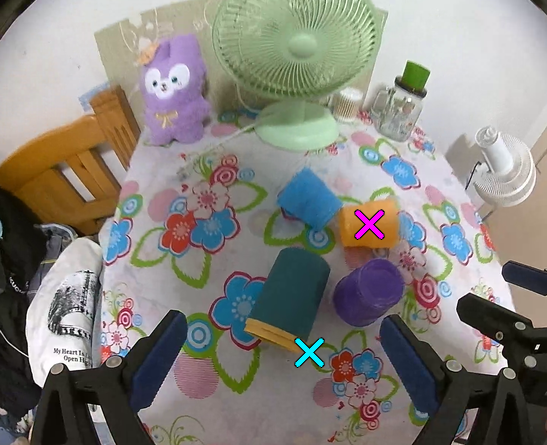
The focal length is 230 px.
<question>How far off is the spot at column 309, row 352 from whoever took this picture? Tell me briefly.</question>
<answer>It's about 24.6 cm away.</answer>
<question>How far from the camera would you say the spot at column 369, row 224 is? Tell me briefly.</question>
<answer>Depth: 27.9 cm.</answer>
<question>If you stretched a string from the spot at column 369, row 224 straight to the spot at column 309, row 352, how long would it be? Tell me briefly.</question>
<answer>Around 17.6 cm, point to point.</answer>
